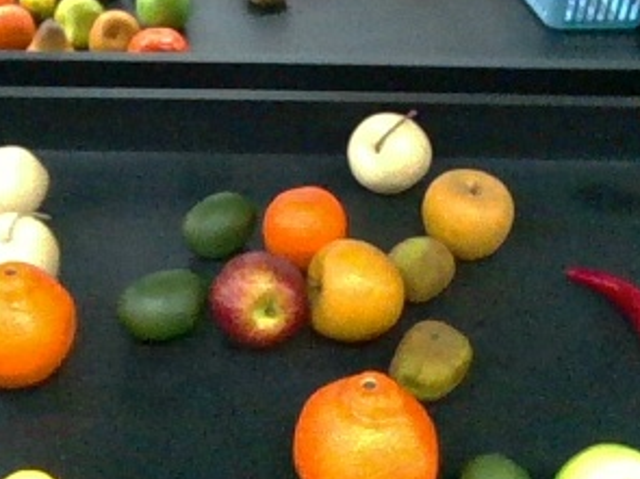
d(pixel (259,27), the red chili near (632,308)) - 736 mm.
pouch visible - Nope.
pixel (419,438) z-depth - 574 mm.
